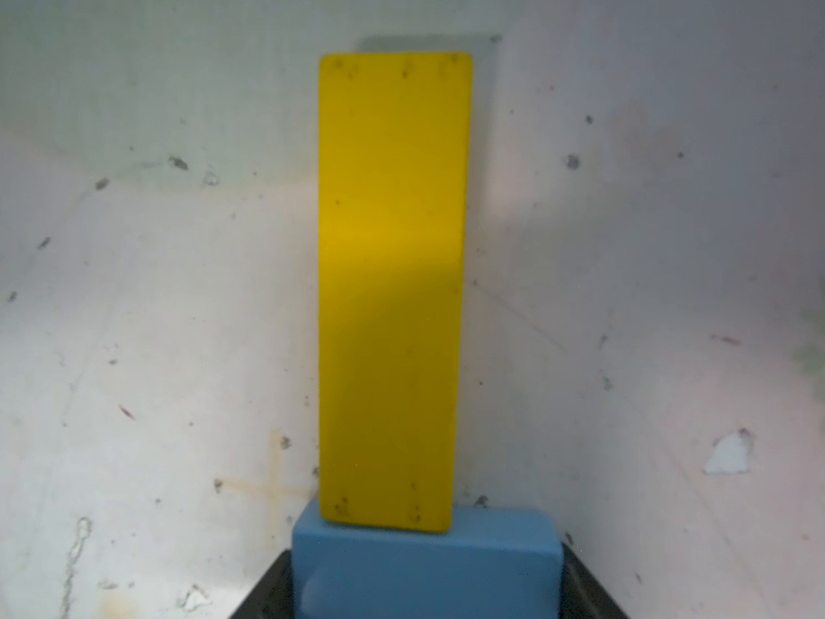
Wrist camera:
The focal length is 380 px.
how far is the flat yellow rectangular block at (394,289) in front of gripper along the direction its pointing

0.9 cm

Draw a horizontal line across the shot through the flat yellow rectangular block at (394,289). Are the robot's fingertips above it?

no

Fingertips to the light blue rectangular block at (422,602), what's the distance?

1.5 cm

